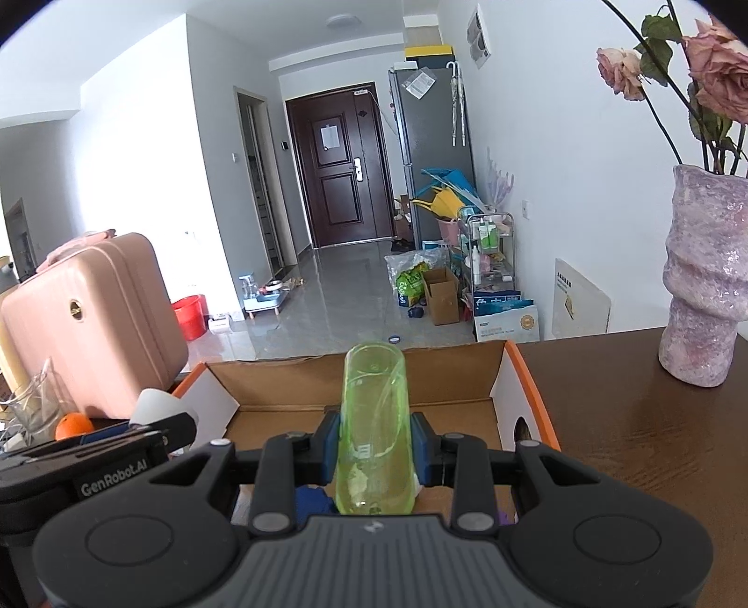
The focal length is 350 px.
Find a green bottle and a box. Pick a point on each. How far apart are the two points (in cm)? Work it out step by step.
Green bottle: at (375, 475), depth ≈ 11.2 cm
Box: at (440, 284), depth ≈ 201.7 cm
Difference across the image ≈ 52.5 cm
Depth difference = 201.7 - 11.2 = 190.5 cm
Total distance = √(difference across the image² + depth difference²) = √(52.5² + 190.5²) = 197.6 cm
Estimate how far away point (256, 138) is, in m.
3.208
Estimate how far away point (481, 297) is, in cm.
176.0
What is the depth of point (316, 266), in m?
3.803
